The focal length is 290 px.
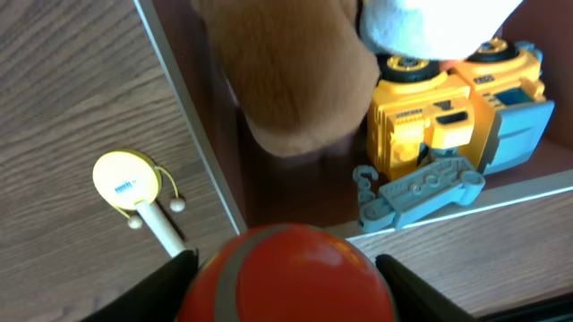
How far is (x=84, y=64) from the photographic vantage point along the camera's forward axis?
194 millimetres

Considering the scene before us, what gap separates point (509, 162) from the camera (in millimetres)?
150

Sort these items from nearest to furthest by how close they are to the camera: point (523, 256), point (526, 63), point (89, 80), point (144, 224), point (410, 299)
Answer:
1. point (410, 299)
2. point (526, 63)
3. point (89, 80)
4. point (144, 224)
5. point (523, 256)

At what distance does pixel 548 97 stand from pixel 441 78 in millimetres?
73

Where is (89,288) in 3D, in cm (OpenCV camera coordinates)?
(-19.8, 12.6, 28.7)

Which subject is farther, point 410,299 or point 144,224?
point 144,224

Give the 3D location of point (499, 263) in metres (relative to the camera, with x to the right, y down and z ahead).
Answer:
(0.211, 0.102, 0.288)

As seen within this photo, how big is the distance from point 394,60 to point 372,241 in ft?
0.585

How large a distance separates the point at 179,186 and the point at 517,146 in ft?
0.744

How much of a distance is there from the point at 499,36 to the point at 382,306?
205 mm

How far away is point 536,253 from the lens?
284 millimetres

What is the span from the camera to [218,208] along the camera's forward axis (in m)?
0.250

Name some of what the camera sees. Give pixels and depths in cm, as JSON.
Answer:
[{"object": "brown plush", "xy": [286, 81], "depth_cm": 12.4}, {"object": "stick", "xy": [125, 179], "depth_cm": 22.2}, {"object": "grey-blue plastic toy", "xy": [421, 187], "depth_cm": 13.8}, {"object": "yellow toy truck", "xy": [457, 107], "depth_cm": 14.3}]

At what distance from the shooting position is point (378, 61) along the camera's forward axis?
150 mm

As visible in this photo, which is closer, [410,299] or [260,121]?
[410,299]

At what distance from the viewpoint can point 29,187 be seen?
0.767ft

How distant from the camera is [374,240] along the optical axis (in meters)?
0.270

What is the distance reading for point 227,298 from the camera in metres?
0.068
